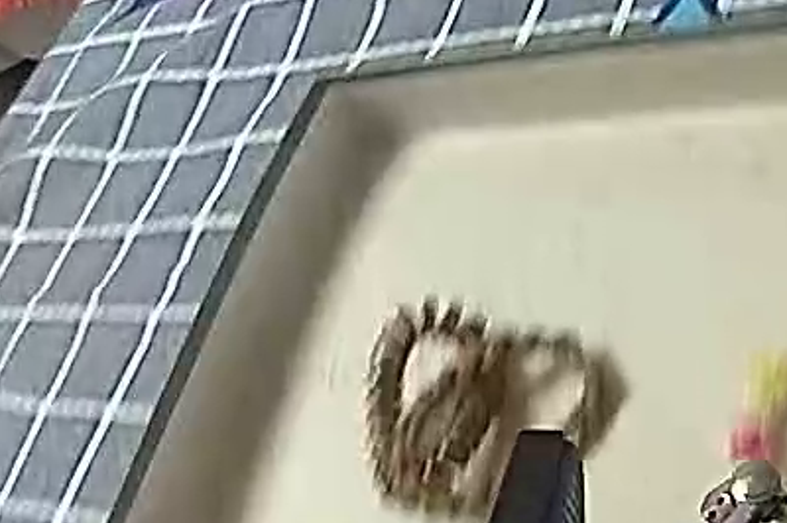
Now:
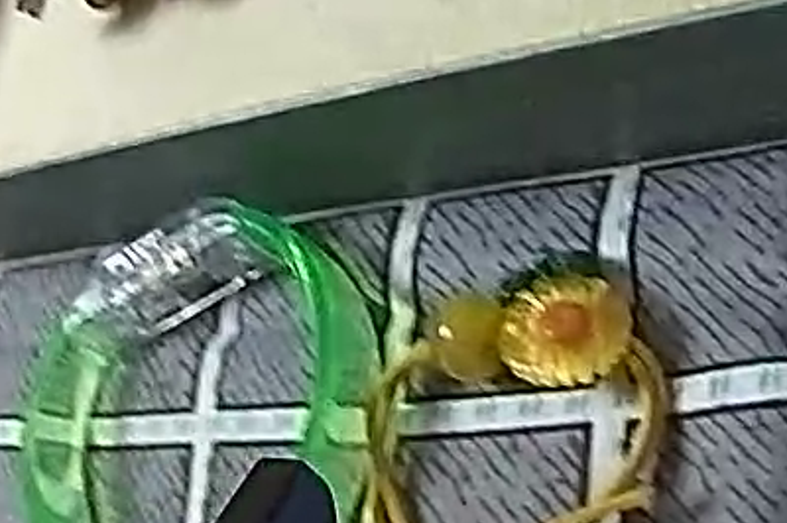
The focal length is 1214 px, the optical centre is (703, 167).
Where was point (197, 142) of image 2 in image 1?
out of view
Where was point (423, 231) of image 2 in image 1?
out of view
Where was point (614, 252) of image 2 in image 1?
out of view
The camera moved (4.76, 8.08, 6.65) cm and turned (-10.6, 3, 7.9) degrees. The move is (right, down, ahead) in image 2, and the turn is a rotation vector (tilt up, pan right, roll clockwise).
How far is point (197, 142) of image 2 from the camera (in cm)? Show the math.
Match in image 1: out of view, so can't triangulate
Depth ≈ 18.7 cm
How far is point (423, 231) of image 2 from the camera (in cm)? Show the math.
Match in image 1: out of view, so can't triangulate
Depth ≈ 20.1 cm
